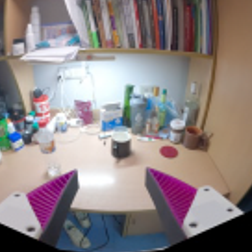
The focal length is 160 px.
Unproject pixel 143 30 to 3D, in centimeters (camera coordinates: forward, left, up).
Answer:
(63.4, -8.7, 42.3)

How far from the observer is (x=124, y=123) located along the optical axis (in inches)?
40.29

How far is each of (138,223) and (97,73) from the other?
103.4 cm

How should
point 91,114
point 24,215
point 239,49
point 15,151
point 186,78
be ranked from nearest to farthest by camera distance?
point 24,215 < point 239,49 < point 15,151 < point 91,114 < point 186,78

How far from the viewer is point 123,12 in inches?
22.92

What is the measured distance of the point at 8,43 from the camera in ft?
1.802

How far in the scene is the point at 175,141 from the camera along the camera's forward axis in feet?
2.872

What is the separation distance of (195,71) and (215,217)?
3.149 ft

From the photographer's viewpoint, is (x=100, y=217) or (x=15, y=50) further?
(x=100, y=217)

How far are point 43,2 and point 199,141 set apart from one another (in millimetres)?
1225

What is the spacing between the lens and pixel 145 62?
103.0 cm

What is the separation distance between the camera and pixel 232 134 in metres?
0.598

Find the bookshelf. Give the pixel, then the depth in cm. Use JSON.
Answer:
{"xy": [117, 17], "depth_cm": 58.6}

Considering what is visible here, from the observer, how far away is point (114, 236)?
1037 mm

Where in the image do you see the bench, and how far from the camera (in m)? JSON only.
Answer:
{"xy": [99, 177], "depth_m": 0.651}

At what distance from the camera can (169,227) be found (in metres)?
0.083

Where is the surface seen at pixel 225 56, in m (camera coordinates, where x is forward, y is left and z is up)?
(0.586, -0.465, 0.299)

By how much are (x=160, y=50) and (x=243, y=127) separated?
482mm

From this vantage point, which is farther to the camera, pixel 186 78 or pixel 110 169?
pixel 186 78
